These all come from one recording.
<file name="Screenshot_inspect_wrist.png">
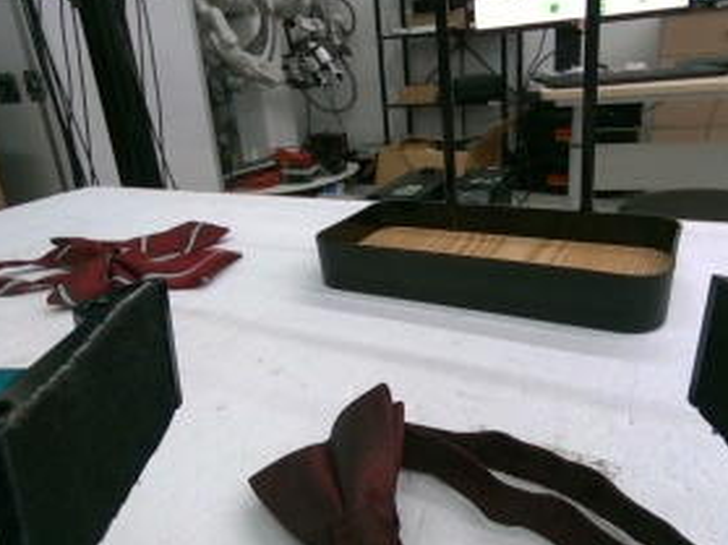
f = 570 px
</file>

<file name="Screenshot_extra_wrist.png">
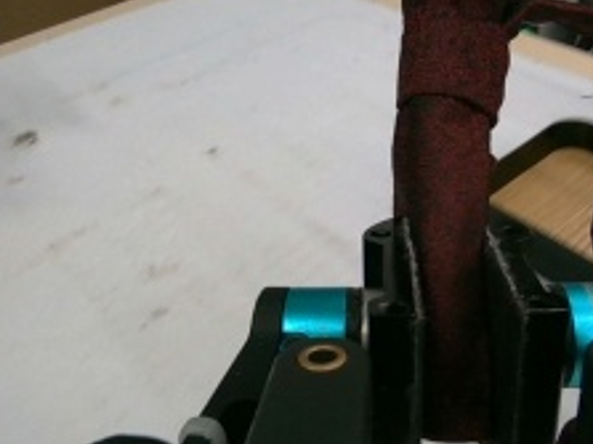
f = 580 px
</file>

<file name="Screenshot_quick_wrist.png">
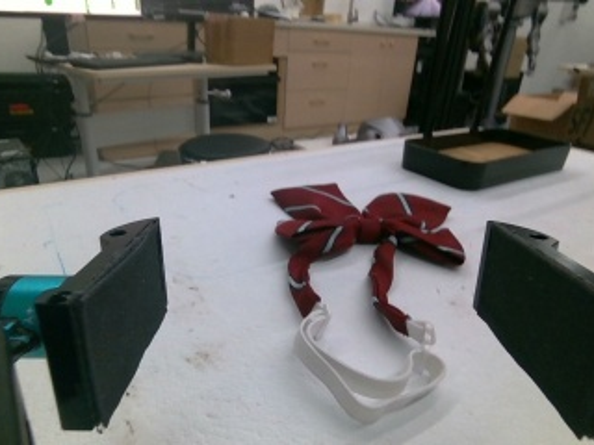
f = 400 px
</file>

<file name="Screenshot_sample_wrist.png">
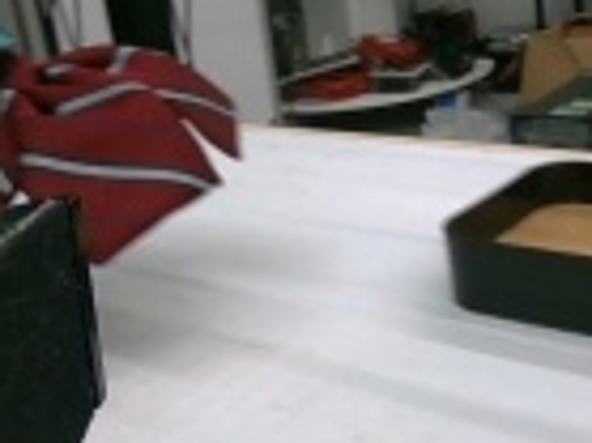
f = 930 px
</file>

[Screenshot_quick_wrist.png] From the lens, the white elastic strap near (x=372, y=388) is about 16.8 centimetres away.
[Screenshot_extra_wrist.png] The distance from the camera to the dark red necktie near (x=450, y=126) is 9.1 centimetres.
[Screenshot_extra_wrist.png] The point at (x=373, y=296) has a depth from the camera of 8.5 centimetres.
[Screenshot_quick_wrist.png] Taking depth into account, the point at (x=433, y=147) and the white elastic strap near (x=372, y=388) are 38.8 centimetres apart.
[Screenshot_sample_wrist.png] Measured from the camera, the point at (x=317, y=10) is 328.3 centimetres away.
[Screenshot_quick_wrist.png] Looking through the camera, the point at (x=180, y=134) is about 204.4 centimetres away.
